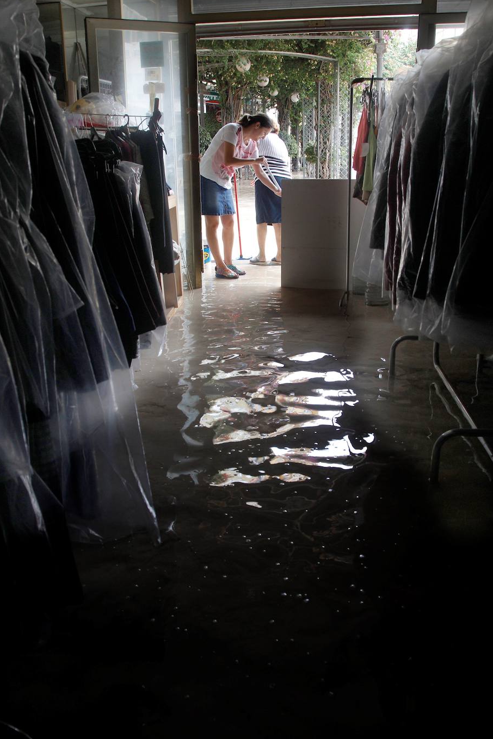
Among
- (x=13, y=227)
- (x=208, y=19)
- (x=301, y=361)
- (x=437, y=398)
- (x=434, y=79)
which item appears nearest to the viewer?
(x=13, y=227)

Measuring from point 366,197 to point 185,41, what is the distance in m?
1.88

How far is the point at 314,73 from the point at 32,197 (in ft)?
34.3

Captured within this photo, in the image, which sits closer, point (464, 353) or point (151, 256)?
point (151, 256)

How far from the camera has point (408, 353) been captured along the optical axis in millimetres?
3422

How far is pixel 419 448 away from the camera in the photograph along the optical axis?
2382 mm

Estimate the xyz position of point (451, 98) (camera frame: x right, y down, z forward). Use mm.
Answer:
(606, -803, 1912)

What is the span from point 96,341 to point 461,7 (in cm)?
420

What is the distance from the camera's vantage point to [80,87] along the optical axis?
13.8 ft

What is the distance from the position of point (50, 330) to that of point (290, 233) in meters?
3.82

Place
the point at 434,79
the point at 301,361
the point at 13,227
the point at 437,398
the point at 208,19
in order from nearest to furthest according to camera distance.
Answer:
the point at 13,227 → the point at 434,79 → the point at 437,398 → the point at 301,361 → the point at 208,19

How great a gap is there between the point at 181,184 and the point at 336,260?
132 centimetres

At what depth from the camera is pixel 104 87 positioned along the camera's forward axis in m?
4.34

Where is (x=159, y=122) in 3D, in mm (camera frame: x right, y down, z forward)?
(-614, -1750, 4577)

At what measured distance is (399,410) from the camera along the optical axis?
2.72 metres

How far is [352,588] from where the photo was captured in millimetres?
1632

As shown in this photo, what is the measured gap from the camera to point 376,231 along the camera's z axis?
2.92m

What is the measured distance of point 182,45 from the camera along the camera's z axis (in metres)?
4.70

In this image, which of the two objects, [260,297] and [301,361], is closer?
[301,361]

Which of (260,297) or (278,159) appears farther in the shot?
(278,159)

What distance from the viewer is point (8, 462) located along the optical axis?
115cm

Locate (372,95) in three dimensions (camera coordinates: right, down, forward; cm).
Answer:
(77, -167, 394)

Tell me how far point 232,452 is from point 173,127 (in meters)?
3.20
